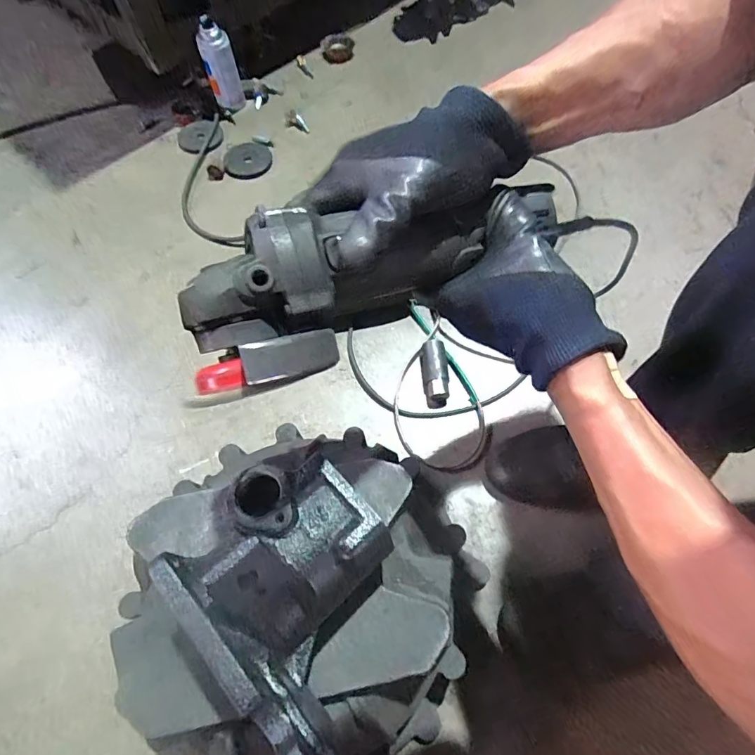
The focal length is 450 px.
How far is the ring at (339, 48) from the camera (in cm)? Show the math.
Edge pixels: (320, 45), (354, 45)
Actual size ~ 8.1 cm
Size in pixels = 354 - 320 = 34 px
Depth = focal length * actual size / size in pixels = 450 * 8.1 / 34 = 107.2 cm
